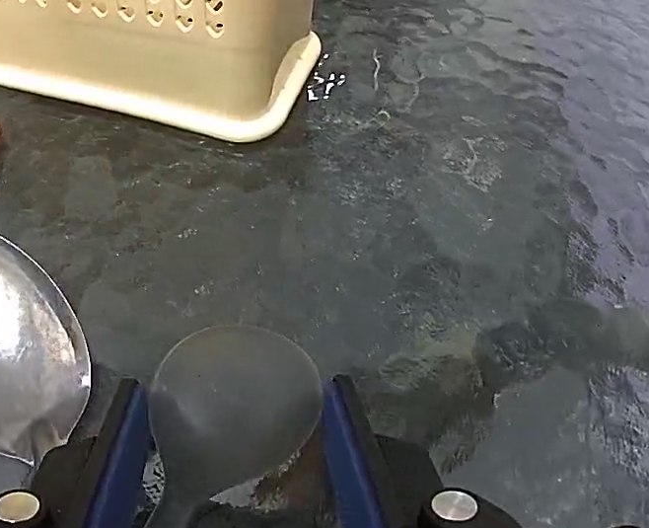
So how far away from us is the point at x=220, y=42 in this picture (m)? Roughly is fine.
The point at x=220, y=42 sits about 0.15 m away.

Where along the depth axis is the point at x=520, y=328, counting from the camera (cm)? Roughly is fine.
15 cm, roughly.

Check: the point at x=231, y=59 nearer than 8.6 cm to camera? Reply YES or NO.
NO

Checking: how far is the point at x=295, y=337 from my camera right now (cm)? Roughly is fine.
Close to 14 cm.

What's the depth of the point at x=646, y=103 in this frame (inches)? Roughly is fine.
9 in.

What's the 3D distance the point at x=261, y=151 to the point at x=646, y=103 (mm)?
roughly 161 mm

